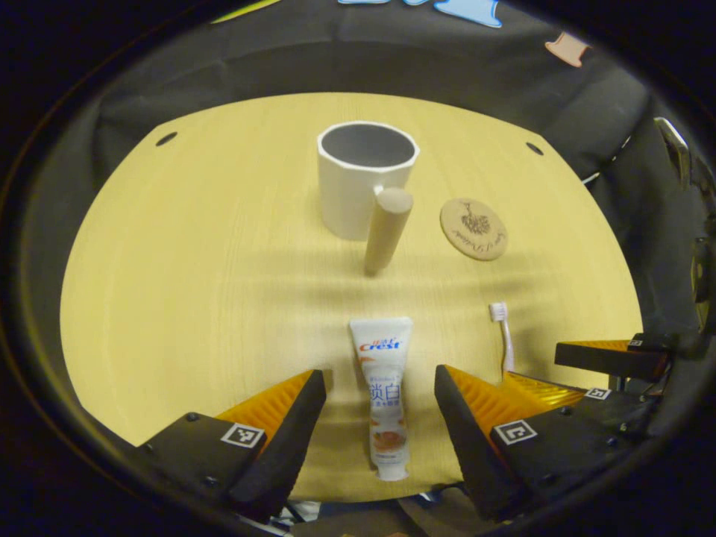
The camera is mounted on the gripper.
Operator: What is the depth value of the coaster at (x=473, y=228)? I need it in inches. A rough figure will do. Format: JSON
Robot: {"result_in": 10}
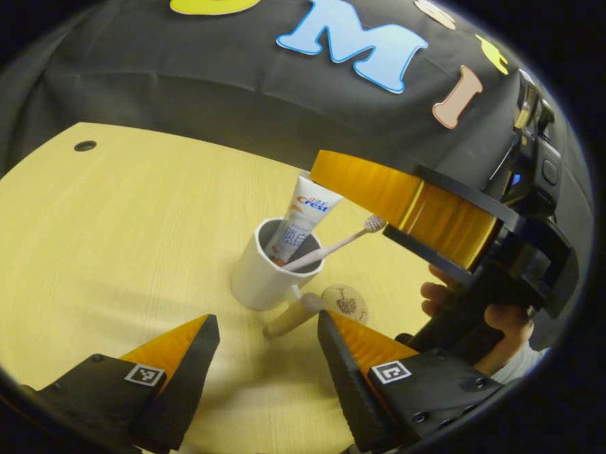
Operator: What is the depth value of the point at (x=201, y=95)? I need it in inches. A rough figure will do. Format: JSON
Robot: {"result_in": 18}
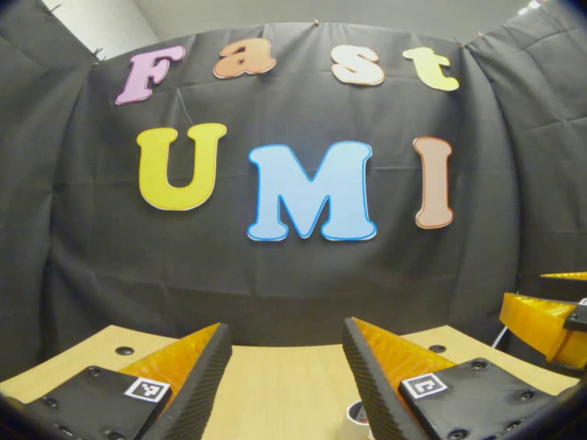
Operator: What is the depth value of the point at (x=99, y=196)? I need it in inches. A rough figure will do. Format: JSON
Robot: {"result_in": 22}
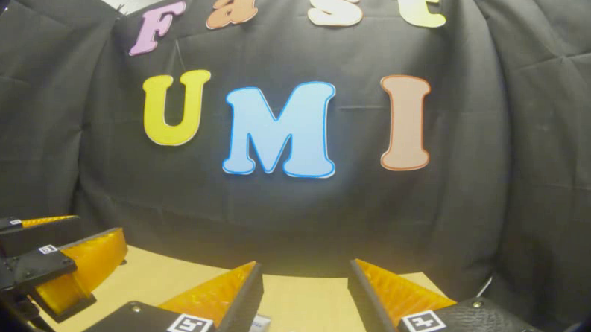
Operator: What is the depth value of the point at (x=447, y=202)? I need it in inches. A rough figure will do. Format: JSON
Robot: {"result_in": 24}
